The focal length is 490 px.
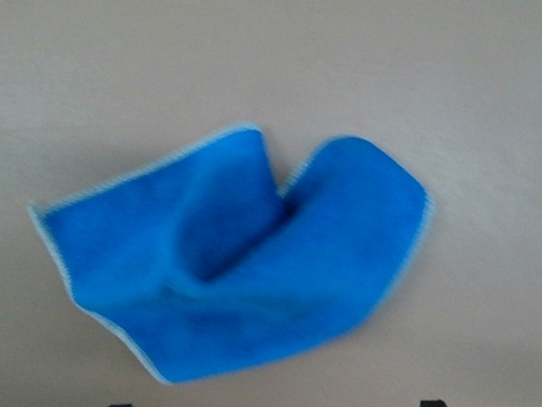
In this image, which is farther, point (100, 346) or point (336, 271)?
point (100, 346)

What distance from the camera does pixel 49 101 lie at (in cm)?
32.3

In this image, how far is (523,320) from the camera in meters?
0.293

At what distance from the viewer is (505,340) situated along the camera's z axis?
295 millimetres

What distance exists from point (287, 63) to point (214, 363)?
197 millimetres

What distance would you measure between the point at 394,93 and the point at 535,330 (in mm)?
177

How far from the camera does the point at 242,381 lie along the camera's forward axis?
1.038ft

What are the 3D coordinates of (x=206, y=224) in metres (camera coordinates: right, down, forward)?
(-0.037, 0.012, 0.286)

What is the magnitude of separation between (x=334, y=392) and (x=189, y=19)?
0.838 feet

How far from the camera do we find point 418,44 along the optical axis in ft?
0.966

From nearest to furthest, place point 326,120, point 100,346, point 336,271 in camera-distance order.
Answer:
point 336,271 → point 326,120 → point 100,346

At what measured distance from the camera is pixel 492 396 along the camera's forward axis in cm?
29.8

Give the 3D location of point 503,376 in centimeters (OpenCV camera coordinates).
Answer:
(15.2, 11.3, 29.6)

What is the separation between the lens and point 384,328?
0.998 ft

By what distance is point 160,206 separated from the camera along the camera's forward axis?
0.309 metres

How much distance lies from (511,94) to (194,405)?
0.938 feet

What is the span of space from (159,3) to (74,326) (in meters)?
0.215

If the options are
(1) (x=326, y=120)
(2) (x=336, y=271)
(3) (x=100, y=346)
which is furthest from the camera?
(3) (x=100, y=346)

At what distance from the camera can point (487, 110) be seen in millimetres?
291

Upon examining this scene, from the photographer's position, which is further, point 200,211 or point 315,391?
point 315,391

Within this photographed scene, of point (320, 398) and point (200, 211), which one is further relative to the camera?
point (320, 398)

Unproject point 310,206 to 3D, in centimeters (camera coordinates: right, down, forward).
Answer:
(2.4, 0.2, 28.5)

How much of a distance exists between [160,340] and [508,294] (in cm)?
22.7
